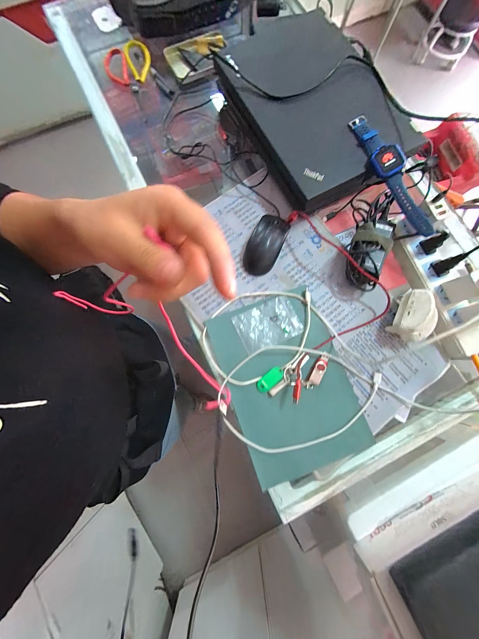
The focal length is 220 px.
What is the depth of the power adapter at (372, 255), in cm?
35.6
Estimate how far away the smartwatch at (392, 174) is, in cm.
33.2
